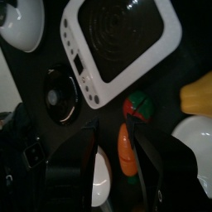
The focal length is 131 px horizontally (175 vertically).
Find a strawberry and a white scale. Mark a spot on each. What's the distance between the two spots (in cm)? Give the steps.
Strawberry: pixel (139, 107), depth ≈ 20.5 cm
White scale: pixel (115, 42), depth ≈ 21.6 cm
Difference across the image ≈ 8.8 cm
Depth difference = 21.6 − 20.5 = 1.1 cm
Straight-line distance = √(difference across the image² + depth difference²) = √(8.8² + 1.1²) = 8.9 cm
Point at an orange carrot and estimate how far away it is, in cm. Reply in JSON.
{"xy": [124, 152], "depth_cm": 22.8}
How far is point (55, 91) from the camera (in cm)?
29.6
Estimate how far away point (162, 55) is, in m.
0.184
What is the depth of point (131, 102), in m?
0.211
